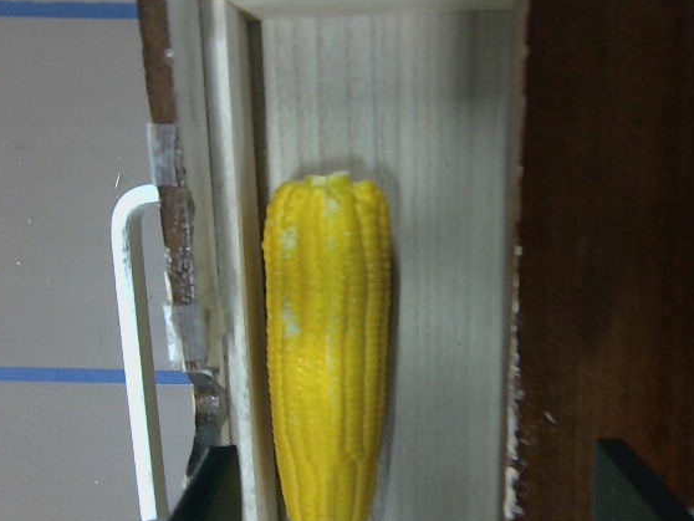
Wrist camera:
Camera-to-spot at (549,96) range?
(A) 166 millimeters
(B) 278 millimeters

A

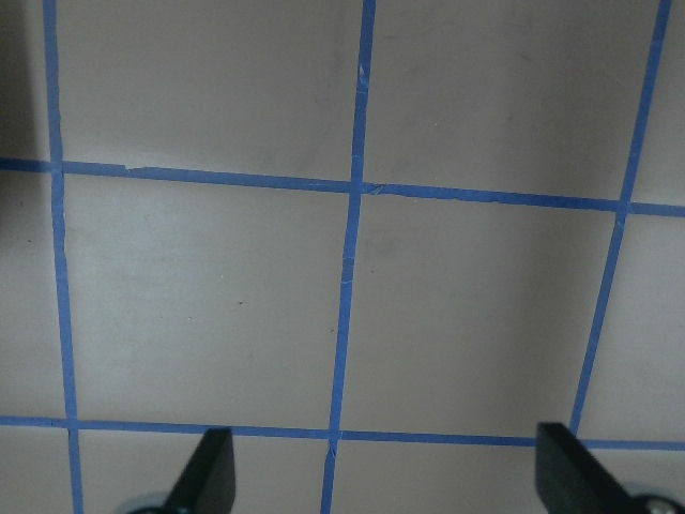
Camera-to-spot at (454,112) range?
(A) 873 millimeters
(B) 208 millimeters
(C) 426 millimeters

C

